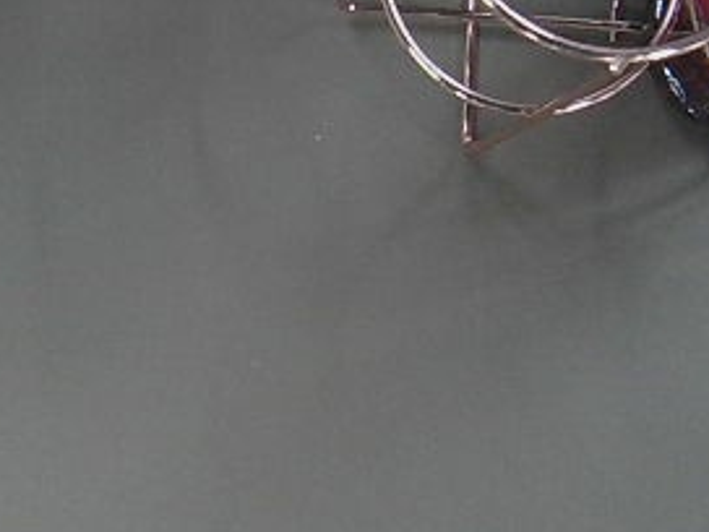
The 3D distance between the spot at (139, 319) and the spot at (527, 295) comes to 123 millimetres.
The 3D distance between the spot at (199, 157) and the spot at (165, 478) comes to 100 millimetres.
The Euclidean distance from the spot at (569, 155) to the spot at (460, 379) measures 80 millimetres.
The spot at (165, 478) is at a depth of 368 millimetres.
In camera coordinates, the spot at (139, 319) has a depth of 371 millimetres.
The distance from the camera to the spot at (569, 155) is 400 millimetres.
